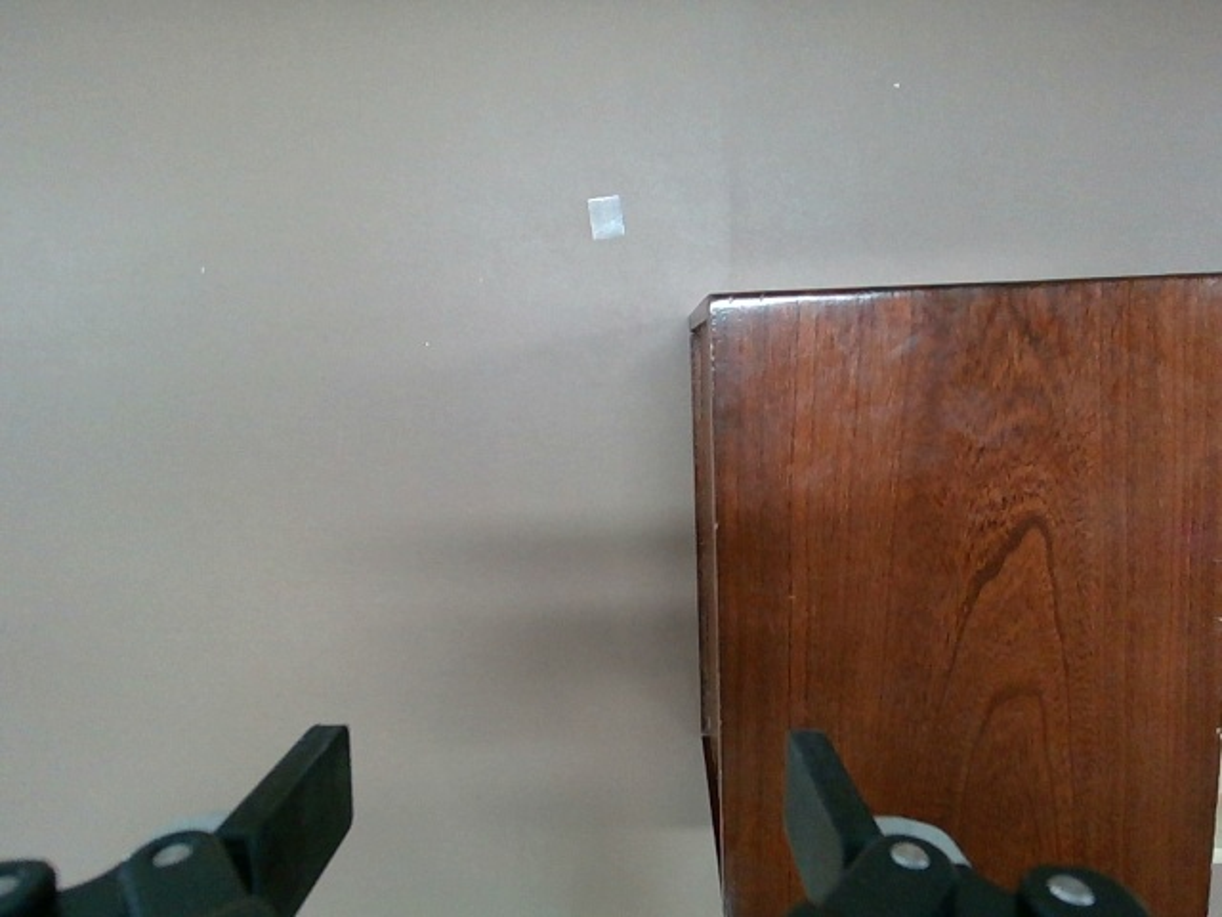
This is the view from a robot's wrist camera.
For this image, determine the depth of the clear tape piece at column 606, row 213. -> around 54cm
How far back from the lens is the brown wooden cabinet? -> around 36cm
